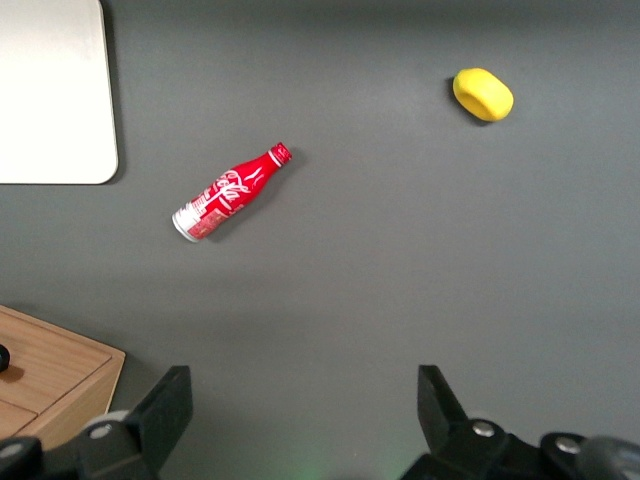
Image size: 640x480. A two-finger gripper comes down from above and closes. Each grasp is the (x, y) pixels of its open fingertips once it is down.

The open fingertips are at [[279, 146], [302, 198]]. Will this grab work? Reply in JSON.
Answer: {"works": false, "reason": "off_balance"}

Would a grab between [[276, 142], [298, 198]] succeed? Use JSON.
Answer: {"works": false, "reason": "off_balance"}

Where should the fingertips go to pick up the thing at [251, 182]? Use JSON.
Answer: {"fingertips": [[219, 170], [250, 211]]}

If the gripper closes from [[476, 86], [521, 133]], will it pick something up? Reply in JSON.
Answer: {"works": false, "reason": "finger_hits_object"}

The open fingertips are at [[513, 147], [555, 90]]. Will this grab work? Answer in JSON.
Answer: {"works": false, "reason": "misses"}

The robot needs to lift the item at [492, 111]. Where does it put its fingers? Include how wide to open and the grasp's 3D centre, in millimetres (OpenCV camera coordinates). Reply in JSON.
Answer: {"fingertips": [[464, 115], [496, 75]], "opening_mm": 65, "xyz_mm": [210, -196, 517]}

